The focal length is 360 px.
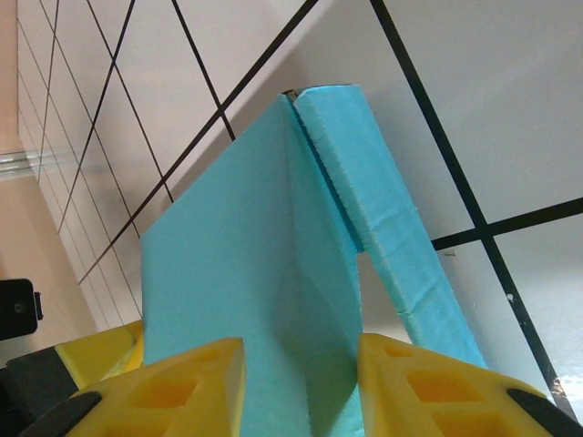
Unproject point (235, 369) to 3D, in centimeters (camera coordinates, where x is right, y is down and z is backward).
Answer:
(-1.3, 3.3, -8.2)

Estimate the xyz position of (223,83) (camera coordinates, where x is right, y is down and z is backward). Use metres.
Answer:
(-0.035, -0.072, -0.184)

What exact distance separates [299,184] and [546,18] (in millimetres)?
73

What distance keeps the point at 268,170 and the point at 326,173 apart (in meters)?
0.017

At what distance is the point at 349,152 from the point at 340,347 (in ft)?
0.164

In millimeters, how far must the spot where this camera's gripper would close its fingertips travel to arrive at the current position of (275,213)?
38

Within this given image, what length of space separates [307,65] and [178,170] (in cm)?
13.5

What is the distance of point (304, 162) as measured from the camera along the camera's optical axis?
0.099 metres

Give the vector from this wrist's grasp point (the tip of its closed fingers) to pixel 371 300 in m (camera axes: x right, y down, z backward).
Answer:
(0.032, -0.001, -0.061)

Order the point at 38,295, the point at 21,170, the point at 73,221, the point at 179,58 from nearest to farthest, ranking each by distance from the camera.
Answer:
the point at 179,58 < the point at 38,295 < the point at 73,221 < the point at 21,170

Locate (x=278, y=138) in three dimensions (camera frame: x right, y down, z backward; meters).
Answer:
(-0.004, -0.024, -0.103)

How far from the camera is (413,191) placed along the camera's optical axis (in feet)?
0.413

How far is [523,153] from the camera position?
0.099 m

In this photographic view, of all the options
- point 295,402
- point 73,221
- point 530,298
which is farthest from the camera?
point 73,221

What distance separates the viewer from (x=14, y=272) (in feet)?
2.239

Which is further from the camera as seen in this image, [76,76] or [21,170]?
[21,170]

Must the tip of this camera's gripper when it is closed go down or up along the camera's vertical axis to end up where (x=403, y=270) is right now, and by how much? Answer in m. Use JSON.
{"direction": "up", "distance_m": 0.021}

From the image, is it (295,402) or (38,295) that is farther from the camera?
(38,295)

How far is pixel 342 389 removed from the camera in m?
0.084

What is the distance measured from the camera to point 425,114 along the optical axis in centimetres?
11.5

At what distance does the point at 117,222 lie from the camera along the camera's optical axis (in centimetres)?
38.2

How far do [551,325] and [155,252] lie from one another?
0.201m

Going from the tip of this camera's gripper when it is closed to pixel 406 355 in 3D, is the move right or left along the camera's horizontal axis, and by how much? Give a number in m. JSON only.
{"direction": "right", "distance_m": 0.023}

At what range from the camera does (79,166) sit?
0.424 m

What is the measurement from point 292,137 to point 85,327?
787mm

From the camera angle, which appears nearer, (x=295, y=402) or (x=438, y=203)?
(x=295, y=402)

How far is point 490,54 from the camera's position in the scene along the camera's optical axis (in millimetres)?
97
